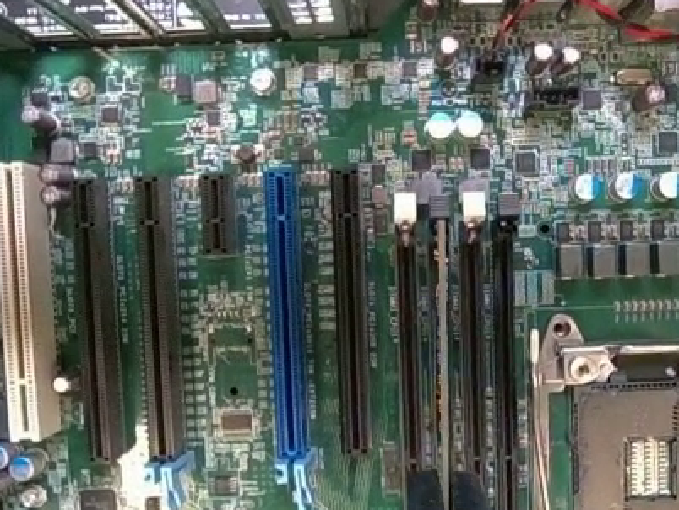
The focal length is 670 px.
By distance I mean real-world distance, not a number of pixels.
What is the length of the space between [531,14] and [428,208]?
0.069m

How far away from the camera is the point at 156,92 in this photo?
0.221m

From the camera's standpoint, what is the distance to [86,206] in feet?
0.694

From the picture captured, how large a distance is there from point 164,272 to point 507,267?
108mm

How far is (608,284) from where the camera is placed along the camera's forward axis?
0.687 feet

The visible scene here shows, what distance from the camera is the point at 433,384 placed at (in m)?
0.210

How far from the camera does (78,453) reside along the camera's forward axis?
0.222 metres

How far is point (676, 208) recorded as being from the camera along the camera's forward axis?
0.208m

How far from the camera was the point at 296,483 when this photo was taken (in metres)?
0.215

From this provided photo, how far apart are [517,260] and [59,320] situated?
15.0cm

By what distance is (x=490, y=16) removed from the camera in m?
0.209

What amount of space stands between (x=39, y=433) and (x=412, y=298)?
4.83 inches

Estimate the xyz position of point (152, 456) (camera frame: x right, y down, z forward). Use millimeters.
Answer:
(-59, 64, 211)

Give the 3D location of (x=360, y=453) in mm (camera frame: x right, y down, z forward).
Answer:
(7, 62, 205)
